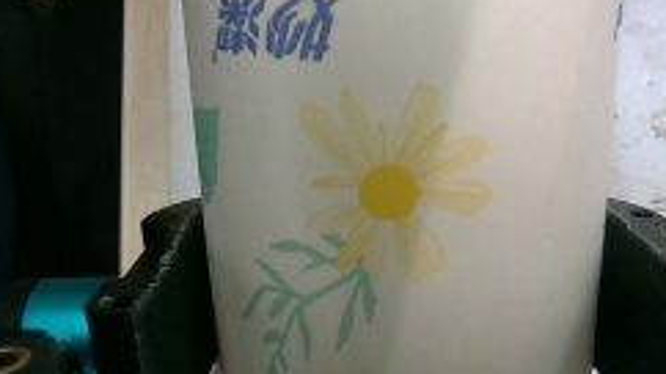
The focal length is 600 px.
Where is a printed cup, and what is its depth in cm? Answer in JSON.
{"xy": [403, 64], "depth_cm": 7.0}
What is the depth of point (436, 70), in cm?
7.0
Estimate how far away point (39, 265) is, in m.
0.296
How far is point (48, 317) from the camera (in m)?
0.081
